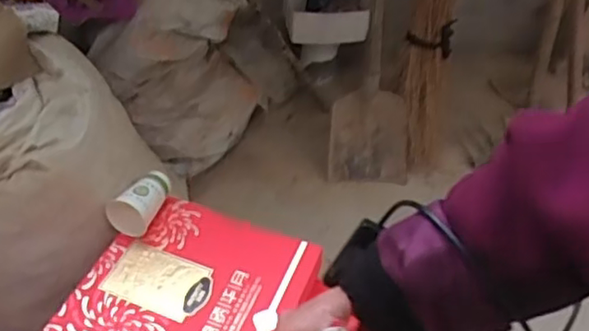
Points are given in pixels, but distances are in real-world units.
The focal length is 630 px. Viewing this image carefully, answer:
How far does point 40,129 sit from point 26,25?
0.759ft

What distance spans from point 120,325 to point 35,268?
0.204 m

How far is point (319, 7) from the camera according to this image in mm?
1882

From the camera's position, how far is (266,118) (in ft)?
6.074

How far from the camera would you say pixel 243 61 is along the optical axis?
1720 millimetres

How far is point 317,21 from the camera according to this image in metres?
1.788

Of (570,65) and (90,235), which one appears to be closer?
(90,235)

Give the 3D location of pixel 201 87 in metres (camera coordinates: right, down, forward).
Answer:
(-0.235, -0.197, 1.602)

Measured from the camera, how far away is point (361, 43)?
6.189 ft

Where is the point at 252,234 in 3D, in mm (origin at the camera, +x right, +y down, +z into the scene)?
(-76, 126, 1159)

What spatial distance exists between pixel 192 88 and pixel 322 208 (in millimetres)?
509

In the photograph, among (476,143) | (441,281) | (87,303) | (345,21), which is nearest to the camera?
(441,281)

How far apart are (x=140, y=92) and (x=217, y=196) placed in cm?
37.3

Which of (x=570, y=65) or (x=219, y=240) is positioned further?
(x=570, y=65)

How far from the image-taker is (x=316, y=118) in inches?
76.93

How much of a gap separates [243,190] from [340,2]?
0.663m

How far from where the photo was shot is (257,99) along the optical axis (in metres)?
1.811

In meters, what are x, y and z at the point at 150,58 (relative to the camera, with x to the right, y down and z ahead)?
(-0.324, -0.243, 1.426)

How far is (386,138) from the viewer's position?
1826 millimetres

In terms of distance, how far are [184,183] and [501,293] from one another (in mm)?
1265

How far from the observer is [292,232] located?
5.721ft

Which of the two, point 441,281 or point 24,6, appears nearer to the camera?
point 441,281

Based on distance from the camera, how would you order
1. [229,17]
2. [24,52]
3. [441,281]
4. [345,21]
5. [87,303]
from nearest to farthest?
[441,281], [87,303], [24,52], [229,17], [345,21]
